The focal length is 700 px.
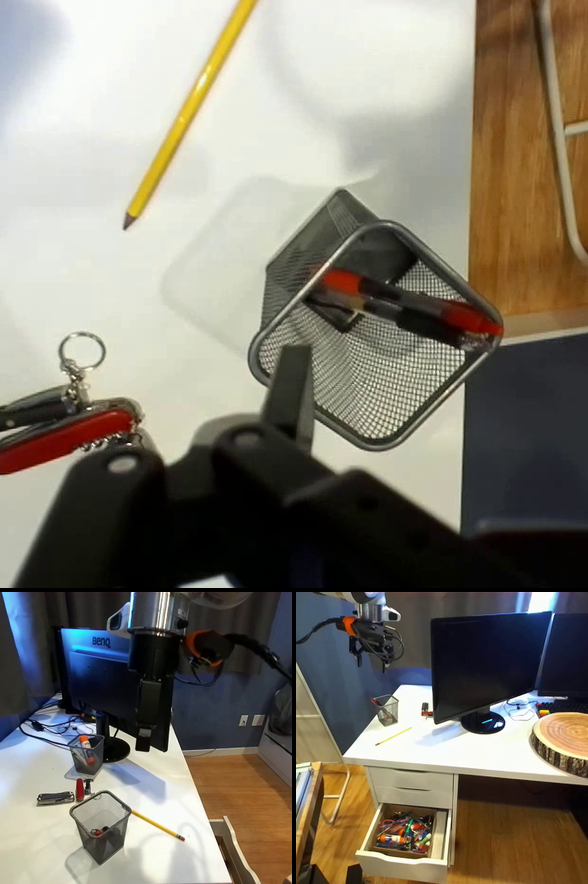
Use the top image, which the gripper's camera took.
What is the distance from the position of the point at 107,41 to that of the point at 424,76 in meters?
0.17

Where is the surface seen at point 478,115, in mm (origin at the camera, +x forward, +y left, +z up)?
(1088, -295, 285)

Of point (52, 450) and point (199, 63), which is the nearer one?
point (199, 63)

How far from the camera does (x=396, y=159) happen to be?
0.40m

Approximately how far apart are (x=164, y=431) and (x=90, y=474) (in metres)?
0.36

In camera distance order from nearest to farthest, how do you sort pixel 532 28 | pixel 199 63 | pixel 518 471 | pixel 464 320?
pixel 464 320, pixel 199 63, pixel 518 471, pixel 532 28

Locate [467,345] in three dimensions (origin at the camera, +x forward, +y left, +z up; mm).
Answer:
(340, -86, -26)

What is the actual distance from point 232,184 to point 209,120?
0.04 m

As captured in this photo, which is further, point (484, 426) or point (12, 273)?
point (484, 426)

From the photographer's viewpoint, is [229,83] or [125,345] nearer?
[229,83]

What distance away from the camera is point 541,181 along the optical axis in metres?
1.14

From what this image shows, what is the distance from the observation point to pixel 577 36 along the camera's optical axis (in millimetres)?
1052

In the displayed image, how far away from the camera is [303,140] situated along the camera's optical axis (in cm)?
39.0

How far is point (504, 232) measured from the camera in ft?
3.84

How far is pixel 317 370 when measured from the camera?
1.267 ft

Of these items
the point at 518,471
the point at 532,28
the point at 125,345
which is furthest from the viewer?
the point at 532,28

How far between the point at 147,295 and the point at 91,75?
0.410ft

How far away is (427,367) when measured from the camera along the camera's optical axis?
369mm

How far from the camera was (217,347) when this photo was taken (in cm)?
43.8

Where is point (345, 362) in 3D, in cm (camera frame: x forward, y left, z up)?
(40.4, -3.1, -4.0)

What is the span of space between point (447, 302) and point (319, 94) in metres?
0.14

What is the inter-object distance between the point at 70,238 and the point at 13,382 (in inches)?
3.88

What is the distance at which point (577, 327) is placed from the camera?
119.3 cm
